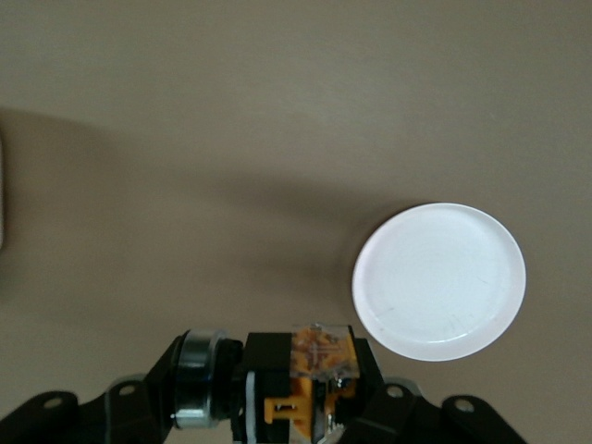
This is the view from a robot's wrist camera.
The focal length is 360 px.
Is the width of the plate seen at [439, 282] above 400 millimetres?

No.

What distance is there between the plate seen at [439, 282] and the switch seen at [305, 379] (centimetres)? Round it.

Approximately 33 centimetres.

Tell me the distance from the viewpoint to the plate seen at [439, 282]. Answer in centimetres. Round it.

Approximately 41 centimetres.

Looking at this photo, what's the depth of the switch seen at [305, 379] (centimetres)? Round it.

Approximately 12 centimetres.

